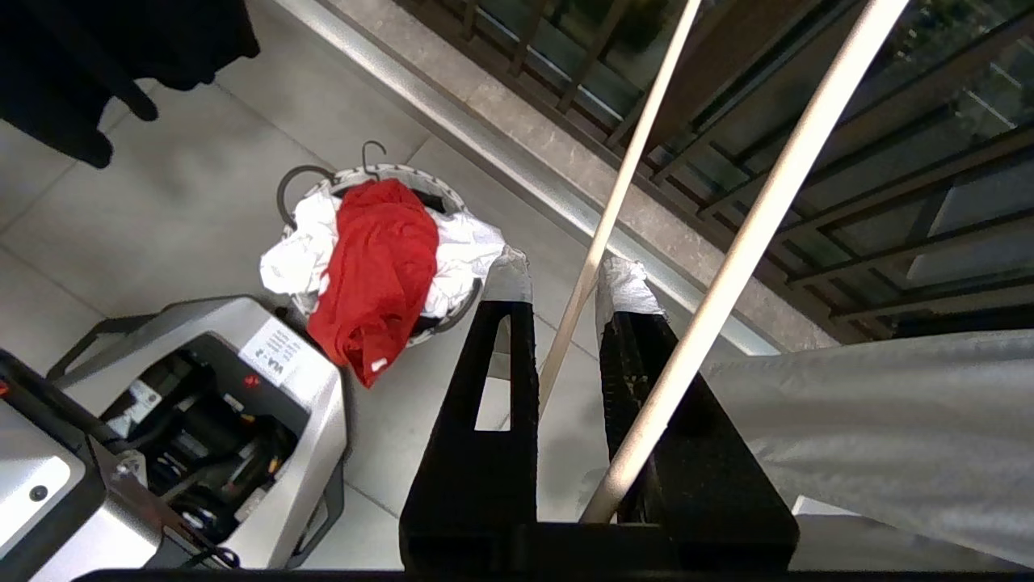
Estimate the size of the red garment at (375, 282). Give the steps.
True span ≈ 38.2 cm
Opposite edges: (353, 368), (401, 184)
Span in the image = √((401 − 353)² + (368 − 184)²) = 190 px
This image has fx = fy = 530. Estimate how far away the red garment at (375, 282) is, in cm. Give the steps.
Distance from the camera = focal length × true span ÷ span in the image = 530 × 38.2 ÷ 190 = 106.6 cm
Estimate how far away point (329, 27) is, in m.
1.348
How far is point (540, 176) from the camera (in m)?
1.352
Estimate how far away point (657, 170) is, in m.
1.197
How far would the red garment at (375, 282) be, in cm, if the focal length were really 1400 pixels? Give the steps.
Distance from the camera = focal length × true span ÷ span in the image = 1400 × 38.2 ÷ 190 = 281.5 cm
